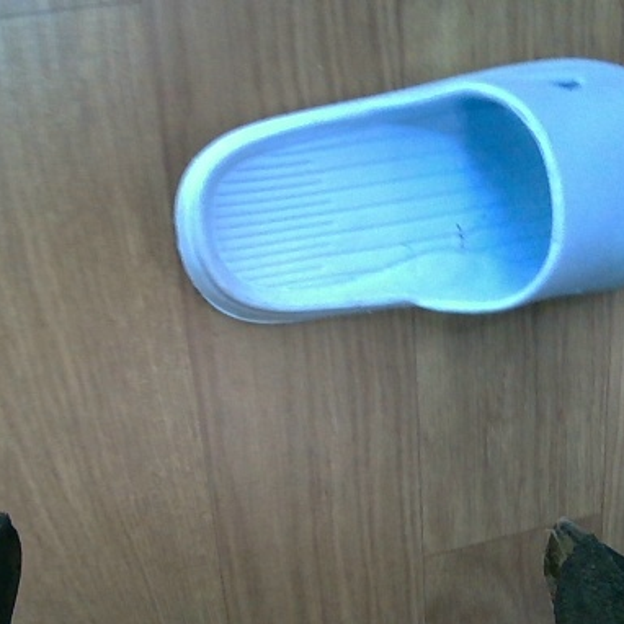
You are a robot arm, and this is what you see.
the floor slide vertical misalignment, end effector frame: 1 cm up
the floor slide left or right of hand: right
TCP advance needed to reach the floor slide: 21 cm
